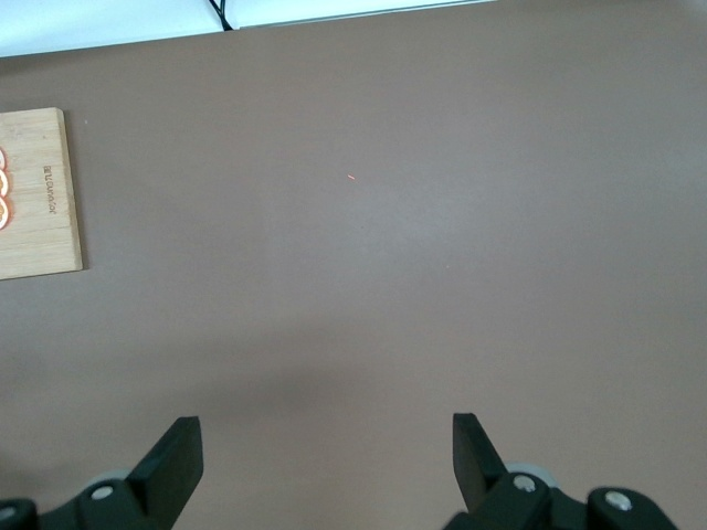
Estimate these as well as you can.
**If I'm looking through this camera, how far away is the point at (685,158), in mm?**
641

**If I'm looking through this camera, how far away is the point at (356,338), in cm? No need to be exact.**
64

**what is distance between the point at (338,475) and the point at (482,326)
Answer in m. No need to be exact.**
0.31

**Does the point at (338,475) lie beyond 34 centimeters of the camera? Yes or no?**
yes

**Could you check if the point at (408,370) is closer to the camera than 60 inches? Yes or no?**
yes

